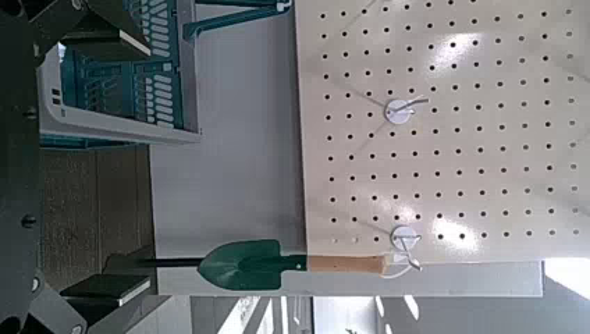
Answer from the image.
Q: Looking at this photo, what's the depth of the point at [376, 16], in cm?
A: About 41.6cm from the camera.
Q: Is the point at [285, 63] out past 60cm from the camera?
A: No.
Q: Report the depth value at the point at [231, 221]. In cm, please.
A: That's 48.3cm.
Q: Which object, the point at [173, 248] or the point at [105, 112], has more distance to the camera?
A: That's the point at [173, 248].
Q: Compute the depth of the point at [407, 210] in camera coordinates. In cm, please.
A: That's 41.5cm.
Q: distance camera the point at [334, 216]
In cm, please.
A: The depth is 42.5cm.
Q: Compute the norm of the vector from the point at [105, 112] to the point at [407, 210]. In cm, please.
A: roughly 40.8cm
